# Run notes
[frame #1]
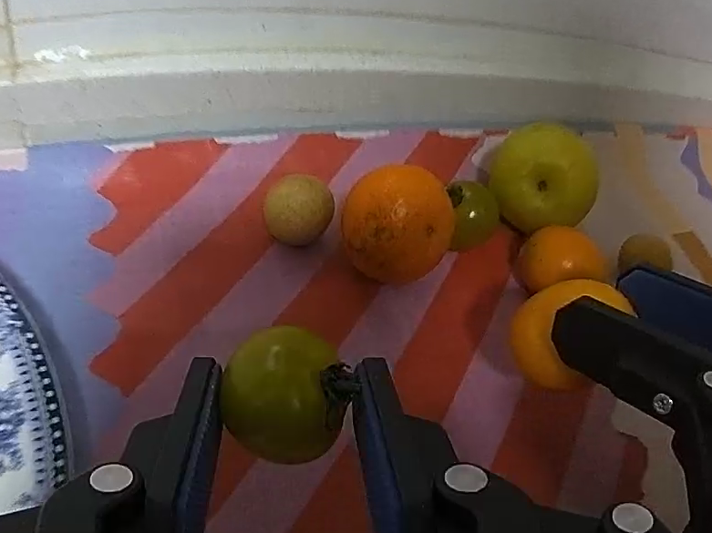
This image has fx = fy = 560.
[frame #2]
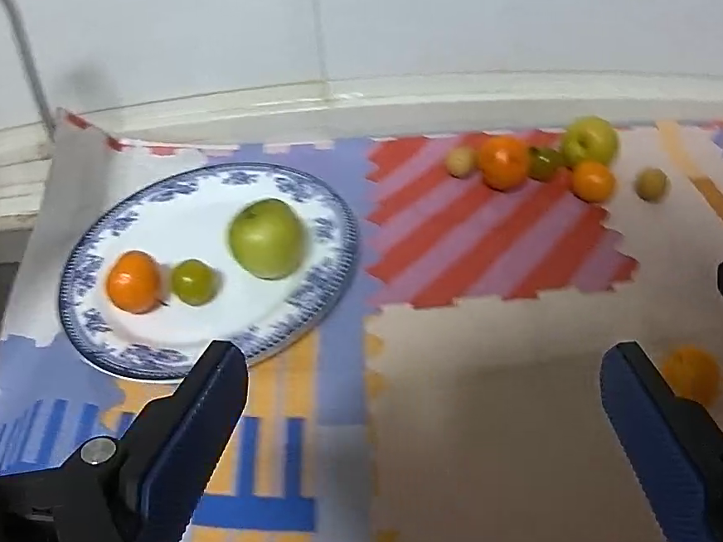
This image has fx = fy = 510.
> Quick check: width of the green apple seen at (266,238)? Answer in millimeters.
The real width of the green apple seen at (266,238) is roughly 47 millimetres.
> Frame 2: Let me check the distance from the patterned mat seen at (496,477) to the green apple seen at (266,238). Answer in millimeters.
Measured in 3D, the distance from the patterned mat seen at (496,477) to the green apple seen at (266,238) is 185 millimetres.
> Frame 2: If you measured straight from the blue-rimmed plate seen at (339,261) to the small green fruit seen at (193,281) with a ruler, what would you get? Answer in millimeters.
The blue-rimmed plate seen at (339,261) and the small green fruit seen at (193,281) sit about 93 millimetres from each other.
